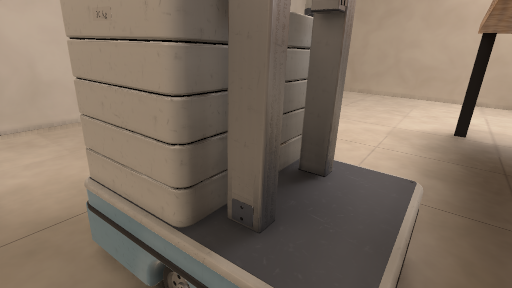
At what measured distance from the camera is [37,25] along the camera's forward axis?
162.8 centimetres

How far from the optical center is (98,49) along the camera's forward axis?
502 millimetres

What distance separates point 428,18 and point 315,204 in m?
3.702

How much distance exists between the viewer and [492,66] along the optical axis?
3.066 m

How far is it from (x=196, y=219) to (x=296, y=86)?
41.6cm

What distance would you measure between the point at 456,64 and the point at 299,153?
343.2 cm

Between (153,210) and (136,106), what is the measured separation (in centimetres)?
20.0

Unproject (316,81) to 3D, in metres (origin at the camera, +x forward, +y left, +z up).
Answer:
(0.673, -0.148, 0.153)

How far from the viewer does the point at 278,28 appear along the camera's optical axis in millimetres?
397

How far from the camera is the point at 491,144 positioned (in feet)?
5.960

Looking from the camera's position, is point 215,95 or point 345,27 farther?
point 345,27

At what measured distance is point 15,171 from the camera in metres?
1.175

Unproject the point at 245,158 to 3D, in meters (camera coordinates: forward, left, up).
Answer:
(0.467, 0.018, -0.025)

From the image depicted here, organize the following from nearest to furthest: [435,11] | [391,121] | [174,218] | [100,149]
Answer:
[174,218] < [100,149] < [391,121] < [435,11]

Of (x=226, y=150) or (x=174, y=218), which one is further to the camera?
(x=226, y=150)

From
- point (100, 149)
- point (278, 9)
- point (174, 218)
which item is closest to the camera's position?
point (278, 9)

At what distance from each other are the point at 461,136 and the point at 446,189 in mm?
1043

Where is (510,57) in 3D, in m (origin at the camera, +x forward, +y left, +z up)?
(2.964, -2.742, 0.932)

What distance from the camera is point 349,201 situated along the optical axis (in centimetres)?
61.3

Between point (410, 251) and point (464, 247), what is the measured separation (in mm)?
177

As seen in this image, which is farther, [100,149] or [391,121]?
[391,121]

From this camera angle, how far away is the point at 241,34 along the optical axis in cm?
41.1

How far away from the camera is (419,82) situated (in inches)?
138.03
